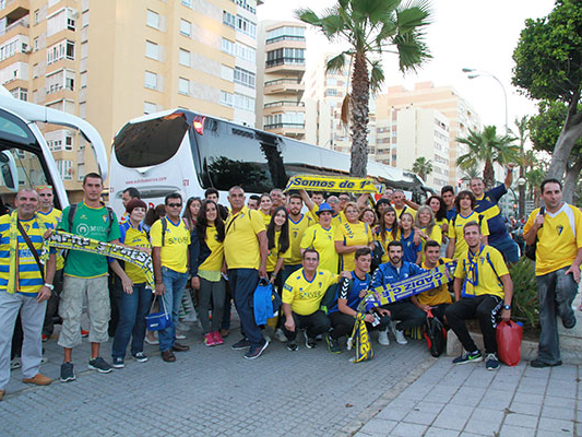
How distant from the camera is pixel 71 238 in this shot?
170 inches

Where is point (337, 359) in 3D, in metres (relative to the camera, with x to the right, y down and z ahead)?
(0.56, 1.69, 5.24)

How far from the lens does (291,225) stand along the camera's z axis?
652 centimetres

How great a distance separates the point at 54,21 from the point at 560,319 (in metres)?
41.4

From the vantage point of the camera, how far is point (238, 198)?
18.0ft

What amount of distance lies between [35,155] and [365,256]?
452 centimetres

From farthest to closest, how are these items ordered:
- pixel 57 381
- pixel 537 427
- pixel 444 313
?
pixel 444 313 > pixel 57 381 > pixel 537 427

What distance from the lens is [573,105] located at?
12.1m

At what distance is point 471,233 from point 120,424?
4.12 meters

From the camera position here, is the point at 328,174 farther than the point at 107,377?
Yes

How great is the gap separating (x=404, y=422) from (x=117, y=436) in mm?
2237

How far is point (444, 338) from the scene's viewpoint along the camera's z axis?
17.8 ft

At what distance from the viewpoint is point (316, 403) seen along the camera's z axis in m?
3.97

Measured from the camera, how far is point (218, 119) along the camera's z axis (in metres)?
10.0

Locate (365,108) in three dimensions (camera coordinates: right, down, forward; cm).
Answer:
(207, -306, 1222)

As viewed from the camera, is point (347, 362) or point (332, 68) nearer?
point (347, 362)

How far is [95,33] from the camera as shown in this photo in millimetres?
32059

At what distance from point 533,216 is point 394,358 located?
231 centimetres

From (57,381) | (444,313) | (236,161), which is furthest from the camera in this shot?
(236,161)

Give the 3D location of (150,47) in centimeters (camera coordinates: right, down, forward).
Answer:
(-1022, -1241, 3226)

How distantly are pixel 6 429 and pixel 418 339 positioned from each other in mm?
4764

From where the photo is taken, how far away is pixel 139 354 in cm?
514
